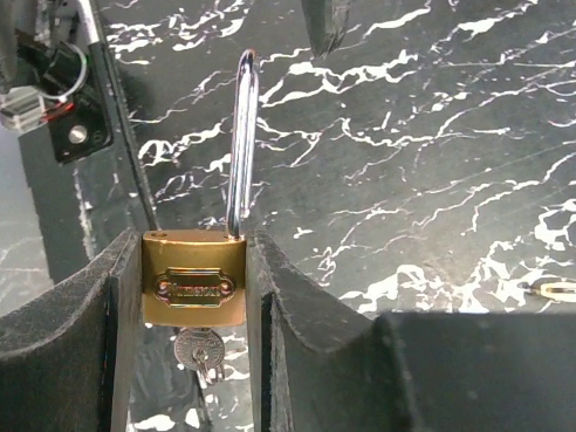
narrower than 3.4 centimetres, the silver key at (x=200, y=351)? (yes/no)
yes

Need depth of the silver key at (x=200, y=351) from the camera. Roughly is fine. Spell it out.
fifteen centimetres

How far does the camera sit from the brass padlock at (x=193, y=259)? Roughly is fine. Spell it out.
fourteen centimetres

